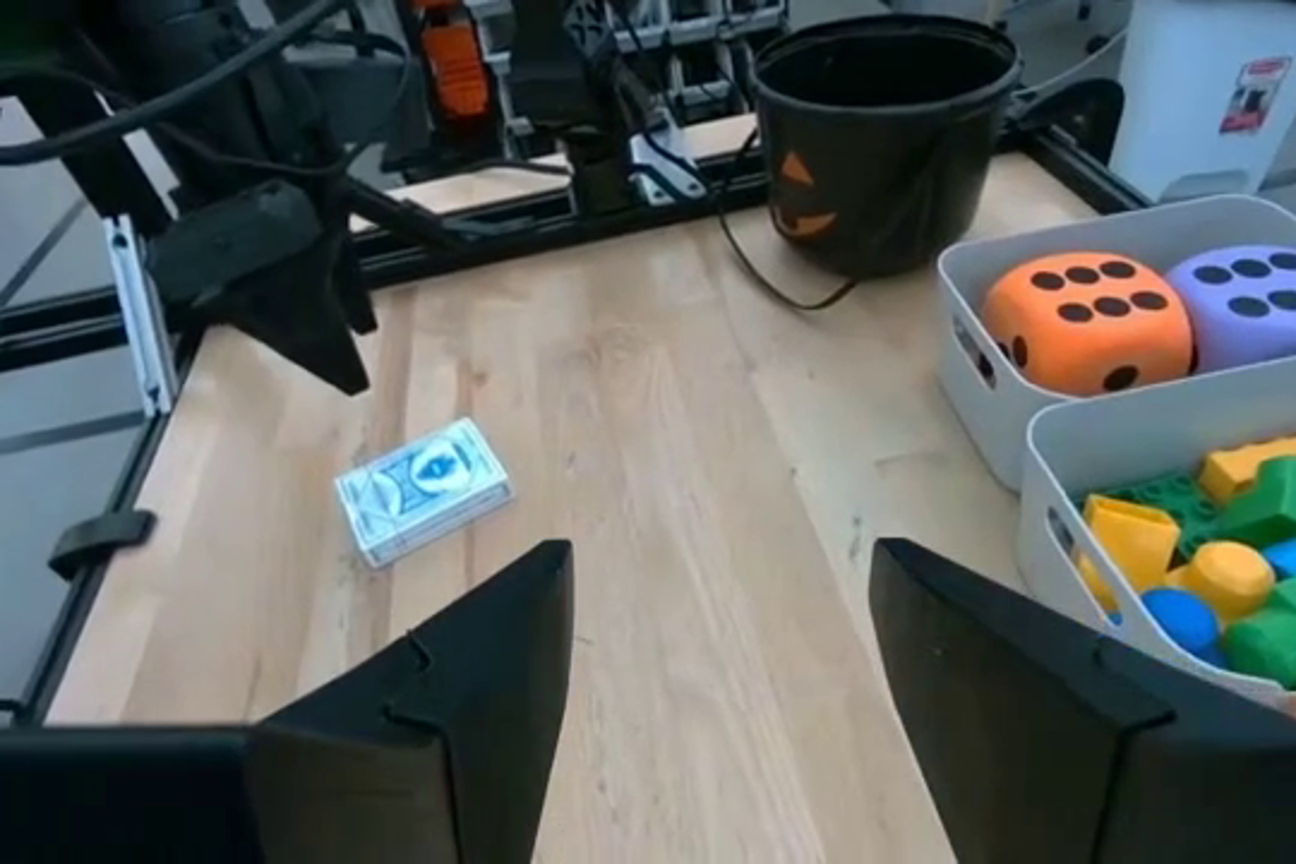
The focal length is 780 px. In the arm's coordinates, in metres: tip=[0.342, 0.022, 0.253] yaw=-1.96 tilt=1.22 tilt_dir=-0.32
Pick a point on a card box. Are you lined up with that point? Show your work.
Card box: at (426, 490)
Where the gripper would land if lowered straight down: below the picture
Error right in the picture ~ -0.183 m
Error up in the picture ~ 0.253 m
Picture right, in the arm's axes = (cos(yaw), sin(yaw)) = (cos(-1.96), sin(-1.96)) = (-0.379, -0.925)
Picture up, in the arm's axes = (-sin(yaw), cos(yaw)) = (0.925, -0.379)
Move = error right * picture right + error up * picture up = -0.183 * (-0.379, -0.925) + 0.253 * (0.925, -0.379) = (0.303, 0.073) m
Target = tip + move = (0.342, 0.022) + (0.303, 0.073) = (0.645, 0.095) m
Length of the move = sqrt(0.303**2 + 0.073**2) = 0.312 m
Lined up (within 0.02 m)? 0.312 >= 0.02, so no
